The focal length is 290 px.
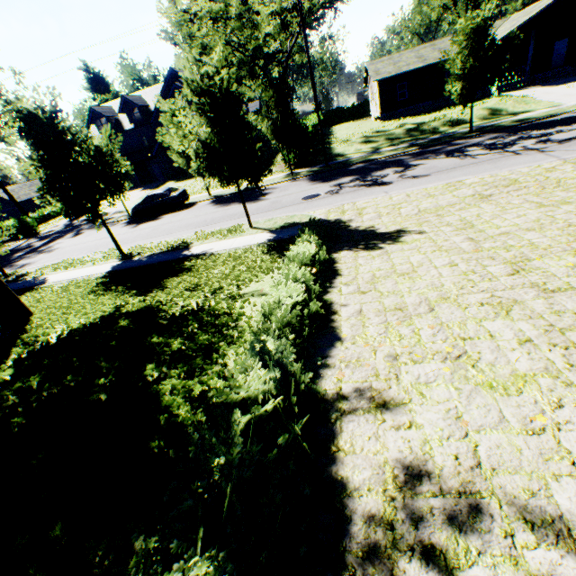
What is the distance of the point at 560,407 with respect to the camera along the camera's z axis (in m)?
2.73

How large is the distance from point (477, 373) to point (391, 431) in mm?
1278

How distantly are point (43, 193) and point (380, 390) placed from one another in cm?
1515

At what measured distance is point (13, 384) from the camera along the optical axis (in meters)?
5.10

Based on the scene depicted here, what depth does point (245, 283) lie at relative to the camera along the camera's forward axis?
747 cm

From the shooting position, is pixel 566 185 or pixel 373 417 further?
pixel 566 185

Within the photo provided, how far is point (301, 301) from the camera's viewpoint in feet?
17.1

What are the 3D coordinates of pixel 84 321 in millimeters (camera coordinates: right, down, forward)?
(-5367, 889, 7582)

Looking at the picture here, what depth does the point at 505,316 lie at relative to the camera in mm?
4062

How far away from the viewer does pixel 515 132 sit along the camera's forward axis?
16.2 metres

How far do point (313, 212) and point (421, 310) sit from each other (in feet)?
29.3

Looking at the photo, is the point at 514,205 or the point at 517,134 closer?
the point at 514,205

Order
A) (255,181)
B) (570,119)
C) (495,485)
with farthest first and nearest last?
(570,119)
(255,181)
(495,485)

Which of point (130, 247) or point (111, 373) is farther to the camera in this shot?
point (130, 247)

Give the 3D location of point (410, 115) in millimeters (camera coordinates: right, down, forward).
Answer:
(14356, -20141, 33656)

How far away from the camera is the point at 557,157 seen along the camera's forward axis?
11.0 metres

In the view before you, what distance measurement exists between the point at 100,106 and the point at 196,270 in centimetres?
4356

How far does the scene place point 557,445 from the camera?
2.45m

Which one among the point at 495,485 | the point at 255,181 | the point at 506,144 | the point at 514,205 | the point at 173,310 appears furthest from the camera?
the point at 506,144

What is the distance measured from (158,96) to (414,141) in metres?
18.7

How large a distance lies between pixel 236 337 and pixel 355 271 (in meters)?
3.25

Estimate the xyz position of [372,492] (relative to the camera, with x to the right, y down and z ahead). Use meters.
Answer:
(0.72, 1.74, 2.45)

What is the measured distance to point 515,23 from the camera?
2628 cm
